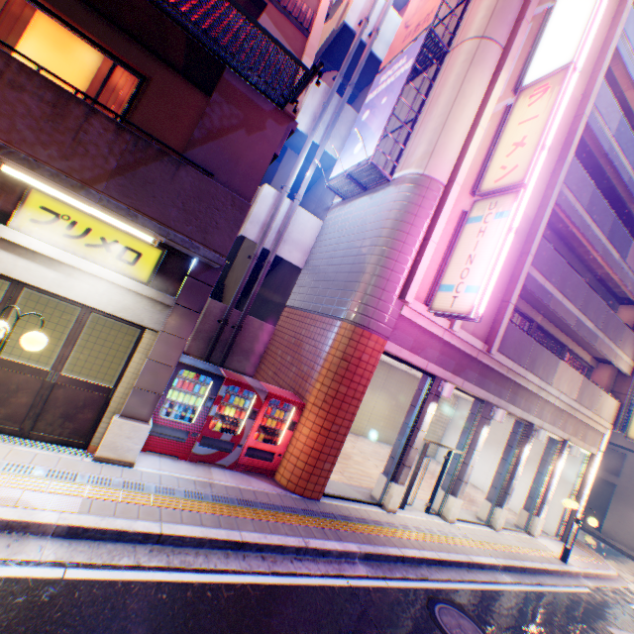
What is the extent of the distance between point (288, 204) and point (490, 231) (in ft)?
23.4

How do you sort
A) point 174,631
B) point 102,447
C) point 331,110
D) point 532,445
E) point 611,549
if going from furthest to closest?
point 611,549
point 532,445
point 331,110
point 102,447
point 174,631

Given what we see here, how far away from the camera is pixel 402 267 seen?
8.47 metres

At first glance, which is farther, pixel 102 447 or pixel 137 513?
pixel 102 447

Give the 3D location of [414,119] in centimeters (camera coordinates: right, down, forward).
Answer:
(300, -608, 975)

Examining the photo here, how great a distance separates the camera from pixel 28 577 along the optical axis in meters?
3.68

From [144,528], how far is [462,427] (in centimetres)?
2013

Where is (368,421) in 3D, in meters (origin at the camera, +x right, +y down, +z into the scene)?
(2.92, 5.98, 18.14)

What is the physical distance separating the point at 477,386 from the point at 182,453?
902 cm

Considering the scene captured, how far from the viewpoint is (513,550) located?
1069 centimetres

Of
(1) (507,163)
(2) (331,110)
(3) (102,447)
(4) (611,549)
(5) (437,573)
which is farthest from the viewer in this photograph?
(4) (611,549)

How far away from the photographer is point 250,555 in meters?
5.50

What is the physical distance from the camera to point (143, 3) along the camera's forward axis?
487 cm

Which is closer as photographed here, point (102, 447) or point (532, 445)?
point (102, 447)

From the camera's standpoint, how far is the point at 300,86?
5.01 m

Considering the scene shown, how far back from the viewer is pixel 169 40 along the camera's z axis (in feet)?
17.6

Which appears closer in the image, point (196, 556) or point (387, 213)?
point (196, 556)

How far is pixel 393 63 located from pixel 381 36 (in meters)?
3.55

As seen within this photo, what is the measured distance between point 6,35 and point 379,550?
1202 centimetres

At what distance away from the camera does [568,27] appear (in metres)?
8.55

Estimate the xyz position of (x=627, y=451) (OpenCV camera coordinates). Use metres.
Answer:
(20.82, 9.00, 21.25)

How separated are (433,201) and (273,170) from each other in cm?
1533

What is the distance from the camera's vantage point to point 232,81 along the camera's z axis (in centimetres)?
542
